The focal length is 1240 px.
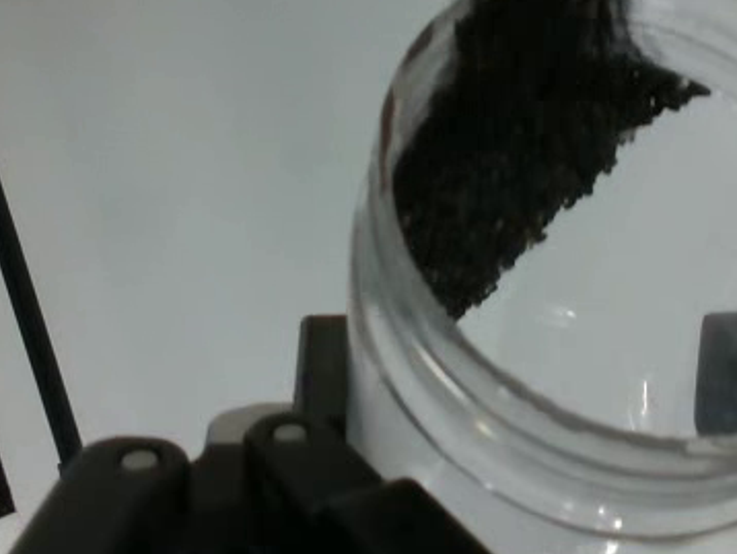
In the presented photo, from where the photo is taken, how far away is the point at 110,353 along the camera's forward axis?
1091mm

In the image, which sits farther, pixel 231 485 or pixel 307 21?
pixel 307 21

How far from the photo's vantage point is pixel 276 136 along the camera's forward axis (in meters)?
1.06

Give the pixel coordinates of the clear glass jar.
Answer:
[635,279]

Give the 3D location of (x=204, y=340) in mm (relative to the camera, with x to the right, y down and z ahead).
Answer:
(-143, 56, 1087)

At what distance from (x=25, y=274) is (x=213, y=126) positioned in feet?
0.84

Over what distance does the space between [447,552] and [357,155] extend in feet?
3.15

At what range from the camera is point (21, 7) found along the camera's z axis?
3.441 ft

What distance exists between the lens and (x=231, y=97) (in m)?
1.06

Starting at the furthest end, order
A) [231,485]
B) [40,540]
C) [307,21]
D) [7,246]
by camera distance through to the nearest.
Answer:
[307,21] → [7,246] → [231,485] → [40,540]

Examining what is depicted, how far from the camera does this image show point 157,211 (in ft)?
3.52

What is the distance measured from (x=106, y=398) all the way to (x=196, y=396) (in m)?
0.08

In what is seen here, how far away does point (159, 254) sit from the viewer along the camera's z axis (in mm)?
1078

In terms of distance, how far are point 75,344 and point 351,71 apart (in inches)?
13.35

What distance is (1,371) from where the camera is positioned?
1.07 m

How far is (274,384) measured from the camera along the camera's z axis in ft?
3.58

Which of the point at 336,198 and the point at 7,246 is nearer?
the point at 7,246

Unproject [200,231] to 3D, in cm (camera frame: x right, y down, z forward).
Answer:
(-14.5, -3.9, 107.5)
